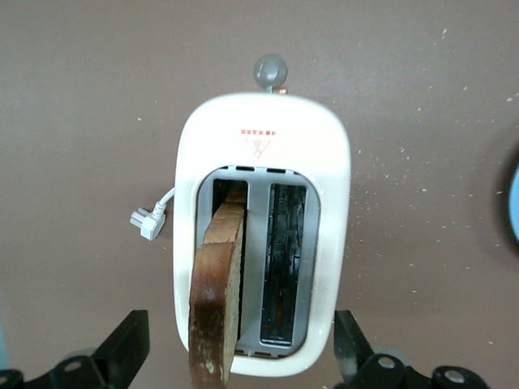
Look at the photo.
**Is moving the gripper left a move toward the slice near [216, 300]? (Y/N)**
Y

**Looking at this shot, are the fingertips on the right side of the toaster near [263, 174]? (Y/N)**
N

**Up or down in the image: which way must the slice near [216, 300] move to reach the toaster near [263, 174]?**
up

**Assess: does a 1 inch forward motion of the gripper take the fingertips past the toaster near [263, 174]? (Y/N)**
N

